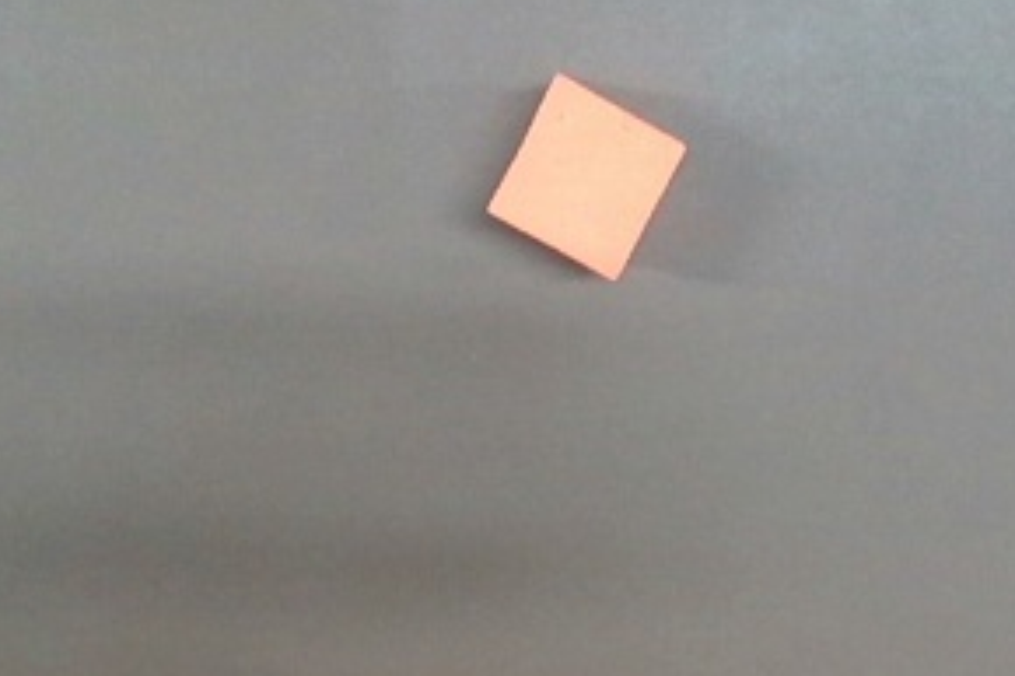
Does a 34 millimetres opening suffice to grasp the orange block across its width?
Answer:
No
